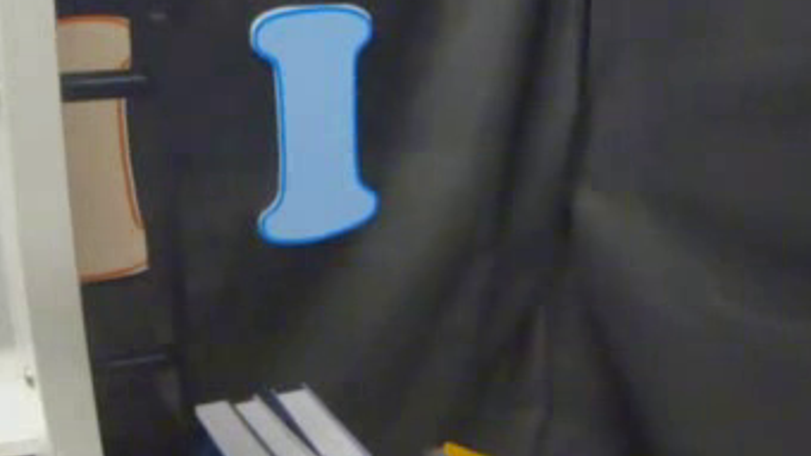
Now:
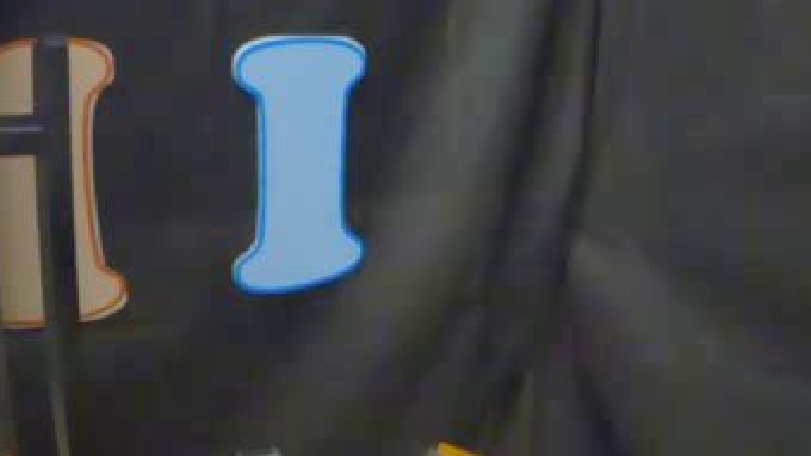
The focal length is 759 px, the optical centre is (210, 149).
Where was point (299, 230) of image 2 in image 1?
[317, 185]
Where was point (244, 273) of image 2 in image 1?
[268, 226]
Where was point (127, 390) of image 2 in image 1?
[167, 335]
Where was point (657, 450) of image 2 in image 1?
[663, 389]
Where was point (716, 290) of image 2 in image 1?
[708, 232]
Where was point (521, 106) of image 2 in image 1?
[519, 66]
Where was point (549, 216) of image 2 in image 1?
[551, 168]
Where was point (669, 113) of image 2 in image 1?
[657, 69]
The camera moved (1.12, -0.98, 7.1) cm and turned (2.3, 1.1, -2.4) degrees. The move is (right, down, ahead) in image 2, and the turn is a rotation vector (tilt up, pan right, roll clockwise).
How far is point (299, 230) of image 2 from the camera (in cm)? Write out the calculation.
Same point in image 1: (317, 185)
Lens distortion: too large to triangulate
Estimated depth ≈ 80.8 cm
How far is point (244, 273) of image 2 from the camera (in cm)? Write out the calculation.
Same point in image 1: (268, 226)
Lens distortion: too large to triangulate
Estimated depth ≈ 79.7 cm
